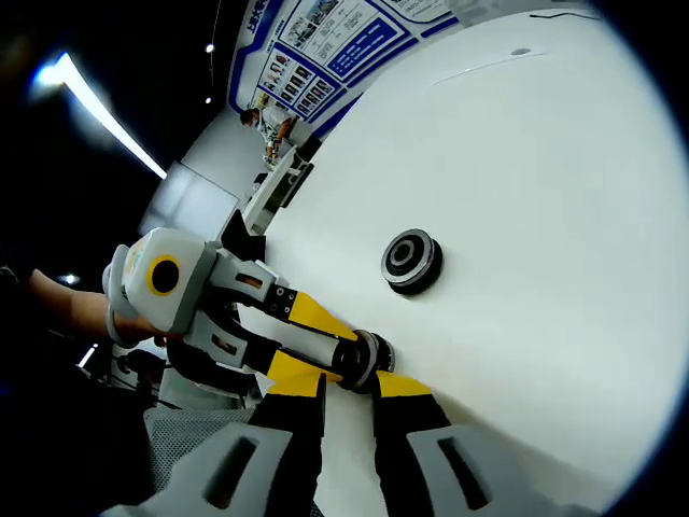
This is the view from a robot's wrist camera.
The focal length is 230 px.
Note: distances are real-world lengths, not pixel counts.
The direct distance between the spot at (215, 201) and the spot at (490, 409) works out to 440.4 cm.
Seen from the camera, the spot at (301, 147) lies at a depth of 199.4 cm.
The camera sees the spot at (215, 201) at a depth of 350.1 cm.
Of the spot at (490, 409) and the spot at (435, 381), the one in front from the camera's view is the spot at (490, 409).
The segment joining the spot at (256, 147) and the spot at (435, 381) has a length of 453.8 cm.
